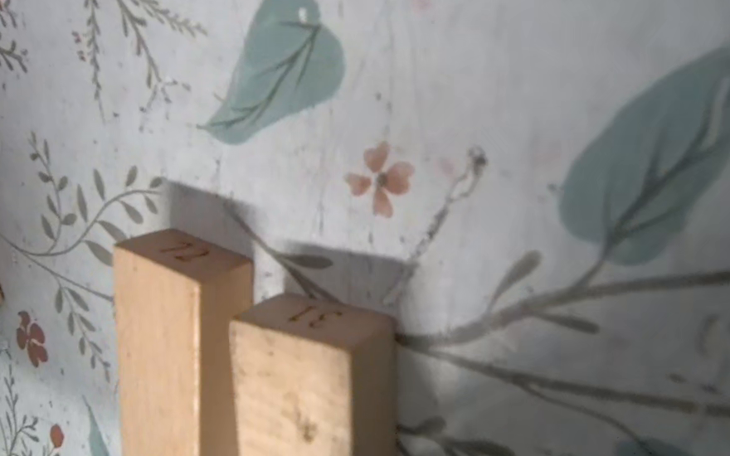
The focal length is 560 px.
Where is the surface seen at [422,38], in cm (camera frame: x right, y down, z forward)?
(0.8, -2.5, 8.1)

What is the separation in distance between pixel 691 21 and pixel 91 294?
0.451 feet

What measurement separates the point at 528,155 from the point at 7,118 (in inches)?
5.39

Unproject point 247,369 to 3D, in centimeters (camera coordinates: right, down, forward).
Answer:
(-2.0, 2.2, 9.2)

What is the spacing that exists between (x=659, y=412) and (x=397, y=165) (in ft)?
0.158

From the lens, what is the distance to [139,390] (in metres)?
0.112

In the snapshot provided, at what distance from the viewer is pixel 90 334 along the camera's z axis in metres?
0.145

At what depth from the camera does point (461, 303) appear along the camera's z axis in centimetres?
8.6

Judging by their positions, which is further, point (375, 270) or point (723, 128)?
point (375, 270)

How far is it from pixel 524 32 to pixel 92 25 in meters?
0.093

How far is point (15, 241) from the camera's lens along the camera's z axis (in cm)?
15.7

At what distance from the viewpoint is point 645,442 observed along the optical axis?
0.247 ft

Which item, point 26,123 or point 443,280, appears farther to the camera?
point 26,123

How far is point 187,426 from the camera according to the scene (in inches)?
4.17

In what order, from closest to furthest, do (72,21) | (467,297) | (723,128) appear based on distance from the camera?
(723,128) → (467,297) → (72,21)

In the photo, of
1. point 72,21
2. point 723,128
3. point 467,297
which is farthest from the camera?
point 72,21

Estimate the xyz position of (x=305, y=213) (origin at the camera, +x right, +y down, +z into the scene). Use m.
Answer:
(-0.011, -0.002, 0.099)

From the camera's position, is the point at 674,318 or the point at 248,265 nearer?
the point at 674,318

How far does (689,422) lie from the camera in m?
0.072

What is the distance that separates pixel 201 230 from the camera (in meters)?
0.114

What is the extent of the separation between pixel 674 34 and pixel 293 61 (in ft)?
0.182

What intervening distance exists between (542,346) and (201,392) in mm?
61

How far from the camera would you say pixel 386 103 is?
0.086 meters
